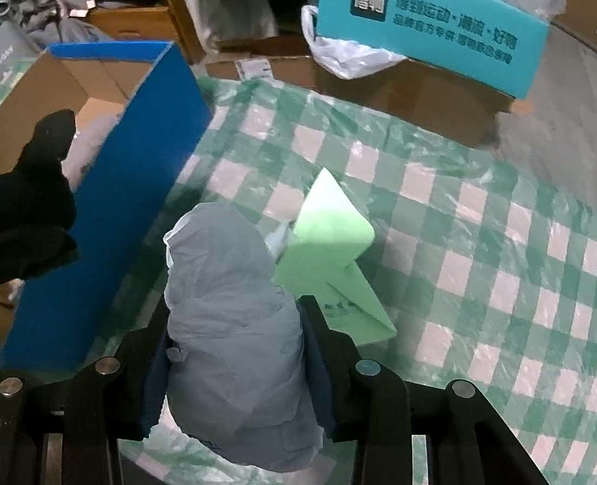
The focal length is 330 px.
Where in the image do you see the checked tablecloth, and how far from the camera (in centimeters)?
(494, 261), 28.4 centimeters

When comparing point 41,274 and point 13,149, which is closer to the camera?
point 41,274

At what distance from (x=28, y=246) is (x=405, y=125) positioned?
0.321 meters

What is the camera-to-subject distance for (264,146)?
0.314m

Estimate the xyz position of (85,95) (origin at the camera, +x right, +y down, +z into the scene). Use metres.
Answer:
(-0.294, -0.208, 0.364)

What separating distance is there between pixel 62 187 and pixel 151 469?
0.806 feet

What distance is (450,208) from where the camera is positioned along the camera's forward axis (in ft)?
0.975

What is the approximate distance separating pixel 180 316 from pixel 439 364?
254 mm

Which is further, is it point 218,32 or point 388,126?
point 218,32

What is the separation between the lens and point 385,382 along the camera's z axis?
2.97 inches

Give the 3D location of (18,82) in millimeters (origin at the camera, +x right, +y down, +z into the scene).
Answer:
(-327, -192, 255)

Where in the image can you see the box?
(154,196)

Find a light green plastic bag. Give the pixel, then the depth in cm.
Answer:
[332,261], 28.9 cm

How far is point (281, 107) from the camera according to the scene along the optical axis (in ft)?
1.056

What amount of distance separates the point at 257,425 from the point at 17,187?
0.135 metres

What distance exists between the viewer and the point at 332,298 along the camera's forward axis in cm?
28.3

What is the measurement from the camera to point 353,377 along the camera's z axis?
7.8cm

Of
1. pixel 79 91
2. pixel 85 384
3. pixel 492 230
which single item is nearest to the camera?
pixel 85 384

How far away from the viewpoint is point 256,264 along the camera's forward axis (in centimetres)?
9.8

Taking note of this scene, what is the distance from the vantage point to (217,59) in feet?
2.416
